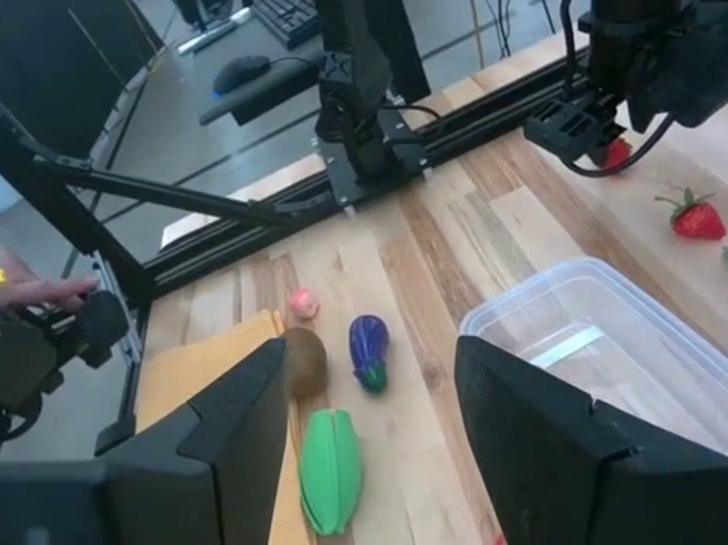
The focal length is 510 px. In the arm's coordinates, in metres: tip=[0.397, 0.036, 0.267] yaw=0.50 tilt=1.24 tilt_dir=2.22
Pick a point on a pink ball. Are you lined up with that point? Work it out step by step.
Pink ball: pixel (304, 305)
Going straight down, the gripper lands: below the picture
Offset right in the picture ≈ -0.147 m
Offset up in the picture ≈ 0.305 m
Picture right, in the arm's axes = (cos(yaw), sin(yaw)) = (cos(0.50), sin(0.50)) = (0.878, 0.479)
Picture up, in the arm's axes = (-sin(yaw), cos(yaw)) = (-0.479, 0.878)
Move = offset right * picture right + offset up * picture up = -0.147 * (0.878, 0.479) + 0.305 * (-0.479, 0.878) = (-0.275, 0.197) m
Target = tip + move = (0.397, 0.036) + (-0.275, 0.197) = (0.122, 0.233) m
Distance to move = sqrt((-0.275)^2 + 0.197^2) = 0.338 m
Lined up (within 0.02 m)? 0.338 >= 0.02, so no
